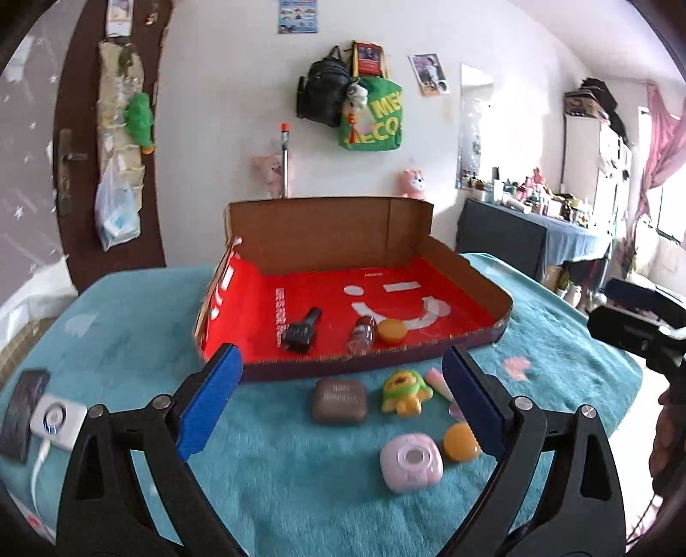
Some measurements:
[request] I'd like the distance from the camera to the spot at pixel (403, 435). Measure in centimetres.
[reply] Approx. 17.7 cm.
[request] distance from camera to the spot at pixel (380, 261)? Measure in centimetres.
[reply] Approx. 50.1 cm.
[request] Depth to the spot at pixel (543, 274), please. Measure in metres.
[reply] Approx. 1.010 m.
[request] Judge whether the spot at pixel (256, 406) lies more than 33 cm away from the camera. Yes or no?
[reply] No.
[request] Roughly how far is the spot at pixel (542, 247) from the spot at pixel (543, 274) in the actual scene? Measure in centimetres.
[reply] Approx. 13.4 cm.
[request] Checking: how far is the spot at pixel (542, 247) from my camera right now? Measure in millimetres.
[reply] Approx. 982 mm.
